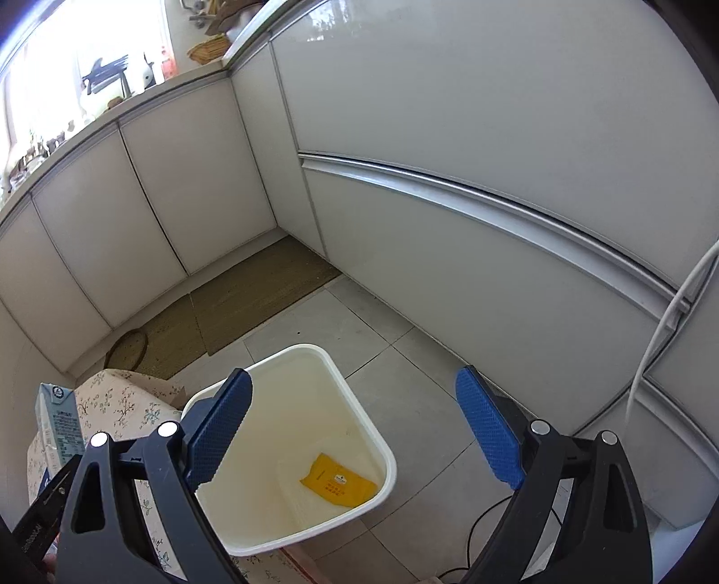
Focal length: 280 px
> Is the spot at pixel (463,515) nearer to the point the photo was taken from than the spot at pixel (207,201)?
yep
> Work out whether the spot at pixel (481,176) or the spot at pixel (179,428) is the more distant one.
the spot at pixel (481,176)
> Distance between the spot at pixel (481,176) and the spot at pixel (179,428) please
approx. 32.5 centimeters
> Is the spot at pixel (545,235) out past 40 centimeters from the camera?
nope
